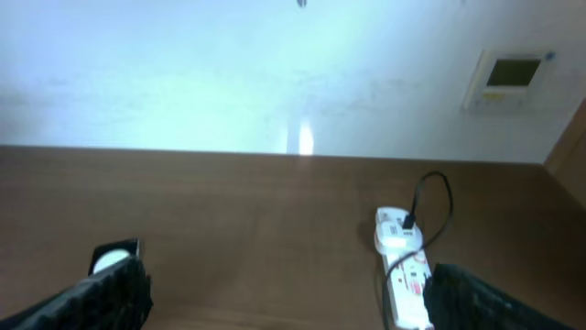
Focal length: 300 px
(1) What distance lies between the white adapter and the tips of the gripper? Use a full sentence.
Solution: The distance from the fingertips to the white adapter is 40.5 cm.
